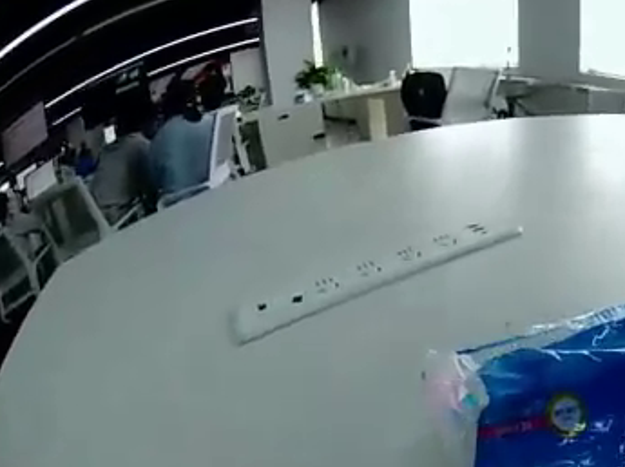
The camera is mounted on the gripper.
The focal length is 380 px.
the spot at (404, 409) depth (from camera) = 19.8 cm
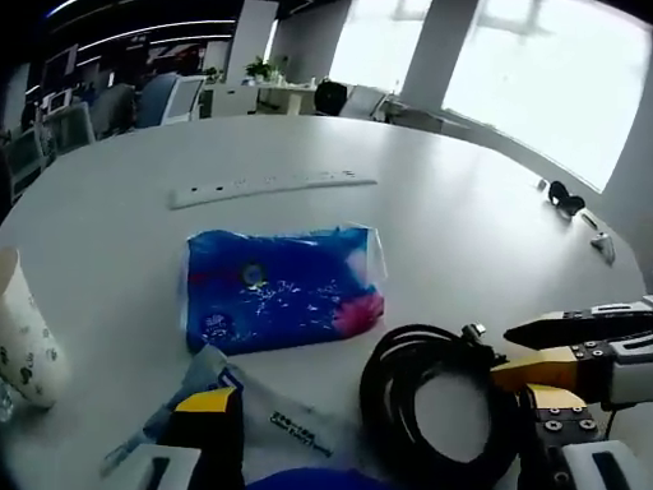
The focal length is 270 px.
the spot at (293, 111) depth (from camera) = 354.3 cm
